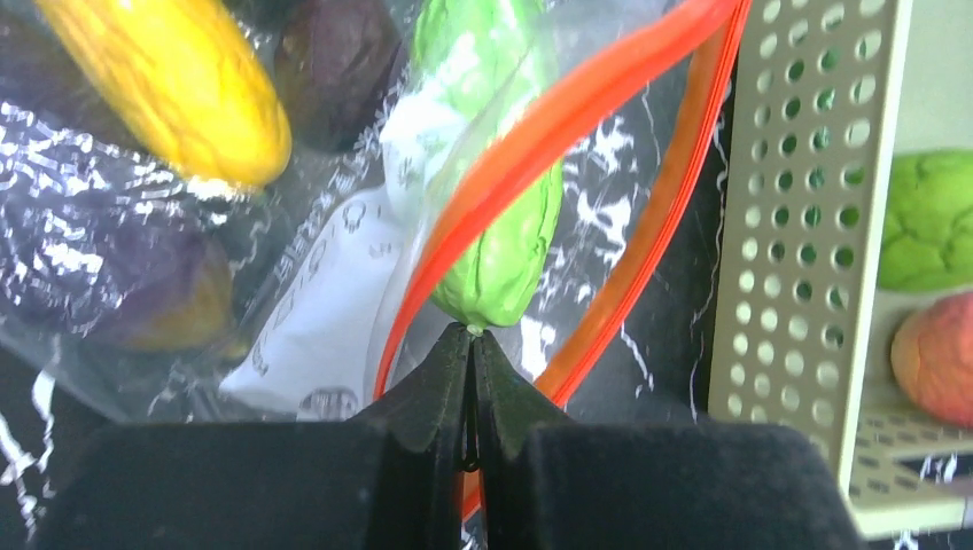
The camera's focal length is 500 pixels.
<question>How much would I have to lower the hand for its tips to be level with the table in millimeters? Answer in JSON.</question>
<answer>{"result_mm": 70}</answer>
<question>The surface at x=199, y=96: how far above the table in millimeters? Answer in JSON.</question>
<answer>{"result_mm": 44}</answer>
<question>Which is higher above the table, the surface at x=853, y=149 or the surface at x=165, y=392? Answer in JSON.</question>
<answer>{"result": "surface at x=853, y=149"}</answer>
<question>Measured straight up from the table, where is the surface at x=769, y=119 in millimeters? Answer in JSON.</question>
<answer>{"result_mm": 28}</answer>
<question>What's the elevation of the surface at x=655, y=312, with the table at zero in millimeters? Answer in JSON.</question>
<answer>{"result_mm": 0}</answer>
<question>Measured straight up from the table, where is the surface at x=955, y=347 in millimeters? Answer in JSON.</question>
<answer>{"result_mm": 42}</answer>
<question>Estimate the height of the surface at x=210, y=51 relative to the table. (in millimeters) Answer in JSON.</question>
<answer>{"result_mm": 42}</answer>
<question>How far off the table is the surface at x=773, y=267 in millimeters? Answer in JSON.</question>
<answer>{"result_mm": 38}</answer>
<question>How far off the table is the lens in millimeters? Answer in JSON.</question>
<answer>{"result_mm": 212}</answer>
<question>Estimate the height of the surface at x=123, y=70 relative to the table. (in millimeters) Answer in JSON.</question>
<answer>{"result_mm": 41}</answer>
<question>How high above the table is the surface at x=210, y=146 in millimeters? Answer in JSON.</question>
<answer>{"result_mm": 40}</answer>
